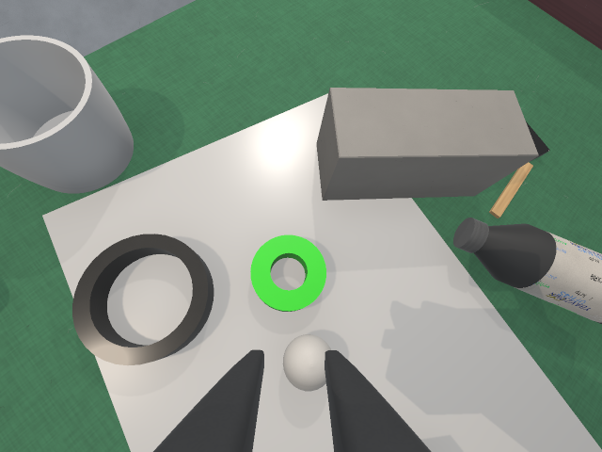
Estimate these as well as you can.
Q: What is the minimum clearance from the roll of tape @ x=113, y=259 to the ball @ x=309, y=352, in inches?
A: 2.8 inches
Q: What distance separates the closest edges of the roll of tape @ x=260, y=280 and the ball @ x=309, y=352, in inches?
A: 0.8 inches
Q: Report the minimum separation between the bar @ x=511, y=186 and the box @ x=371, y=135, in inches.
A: 0.9 inches
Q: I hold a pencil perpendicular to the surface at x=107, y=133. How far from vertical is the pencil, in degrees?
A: 88 deg
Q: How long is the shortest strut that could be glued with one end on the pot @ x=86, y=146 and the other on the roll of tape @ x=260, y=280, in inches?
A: 6.1 inches
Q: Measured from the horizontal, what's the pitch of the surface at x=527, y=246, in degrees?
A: 28 deg
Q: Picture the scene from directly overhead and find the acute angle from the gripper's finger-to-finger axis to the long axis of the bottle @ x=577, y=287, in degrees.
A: 22 deg
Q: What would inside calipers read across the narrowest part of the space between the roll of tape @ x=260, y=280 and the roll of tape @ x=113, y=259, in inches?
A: 1.3 inches
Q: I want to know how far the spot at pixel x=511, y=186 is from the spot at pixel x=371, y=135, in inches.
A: 7.8 inches
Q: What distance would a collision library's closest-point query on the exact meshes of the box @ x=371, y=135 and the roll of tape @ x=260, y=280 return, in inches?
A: 2.0 inches
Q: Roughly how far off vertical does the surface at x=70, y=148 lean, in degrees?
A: 1 deg
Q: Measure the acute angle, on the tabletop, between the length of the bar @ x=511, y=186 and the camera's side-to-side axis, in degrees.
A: 49 deg
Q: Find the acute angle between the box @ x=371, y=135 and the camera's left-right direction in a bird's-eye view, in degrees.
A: 4 deg
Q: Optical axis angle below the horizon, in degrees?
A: 71 deg
